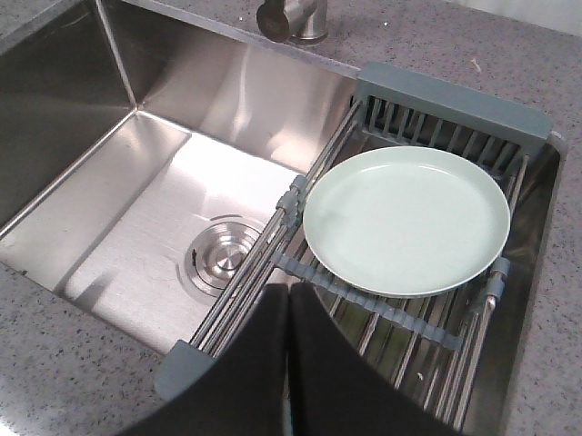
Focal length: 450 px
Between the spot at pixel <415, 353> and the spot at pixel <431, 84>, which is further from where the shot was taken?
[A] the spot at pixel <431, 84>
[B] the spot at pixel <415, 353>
[A] the spot at pixel <431, 84>
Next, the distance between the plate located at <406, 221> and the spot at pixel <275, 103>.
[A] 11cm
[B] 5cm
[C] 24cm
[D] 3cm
[C] 24cm
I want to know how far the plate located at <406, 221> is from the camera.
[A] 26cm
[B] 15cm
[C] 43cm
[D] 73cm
[C] 43cm
